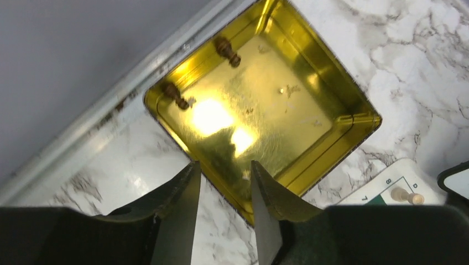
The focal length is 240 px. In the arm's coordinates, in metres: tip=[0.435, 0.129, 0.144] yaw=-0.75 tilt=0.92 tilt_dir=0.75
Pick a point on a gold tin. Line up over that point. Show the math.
Gold tin: at (280, 111)
Spot straight below the gripper: (218, 157)
Offset right in the image ~ 0.072 m
Offset up in the image ~ 0.052 m
Image right, in the arm's axes = (cos(yaw), sin(yaw)) = (cos(-0.75), sin(-0.75)) = (0.732, -0.682)
Image up, in the arm's axes = (-sin(yaw), cos(yaw)) = (0.682, 0.732)
Move = offset right * image right + offset up * image up = 0.072 * (0.732, -0.682) + 0.052 * (0.682, 0.732) = (0.088, -0.011) m
New position = tip + move = (0.435, 0.129) + (0.088, -0.011) = (0.523, 0.118) m
Length of the move = sqrt(0.088**2 + (-0.011)**2) = 0.089 m
Lined up to begin with (within 0.02 m)? 0.089 >= 0.02, so no
